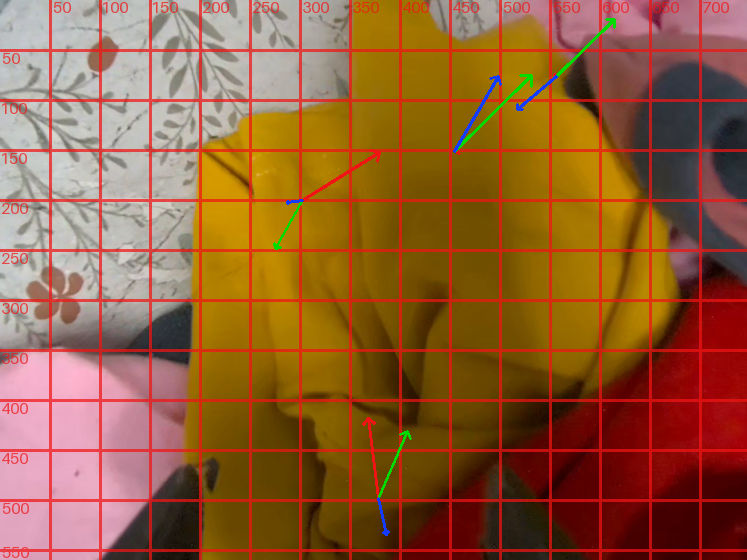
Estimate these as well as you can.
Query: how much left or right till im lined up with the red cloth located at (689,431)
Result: Something like 3.4 inches right.
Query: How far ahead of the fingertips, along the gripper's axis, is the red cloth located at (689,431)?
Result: 0.8 inches ahead.
